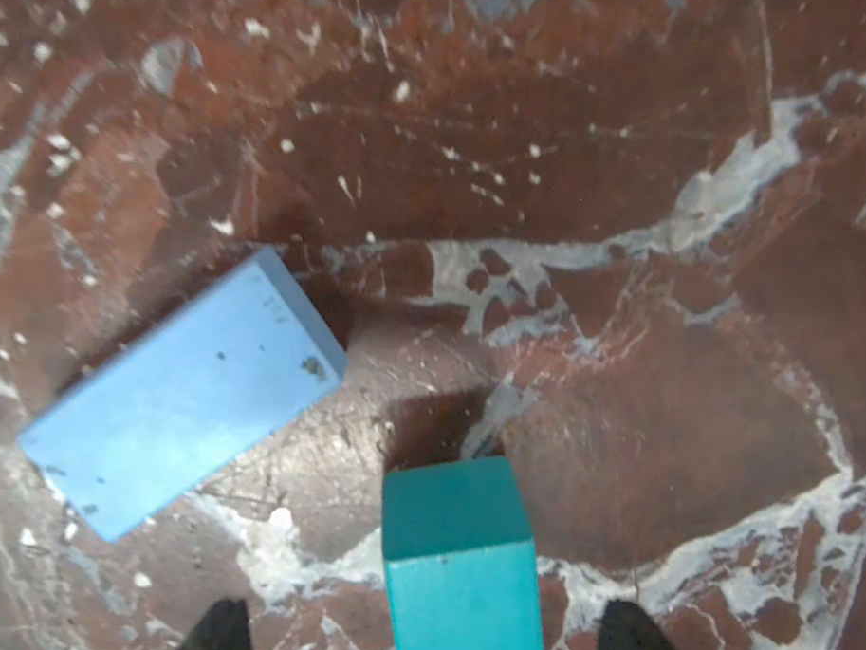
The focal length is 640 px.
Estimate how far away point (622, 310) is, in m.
0.145
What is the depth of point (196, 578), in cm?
15.5
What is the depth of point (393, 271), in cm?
14.0
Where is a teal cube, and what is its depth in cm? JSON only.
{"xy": [460, 574], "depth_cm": 12.5}
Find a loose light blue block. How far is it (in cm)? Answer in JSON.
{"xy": [185, 391], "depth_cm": 12.8}
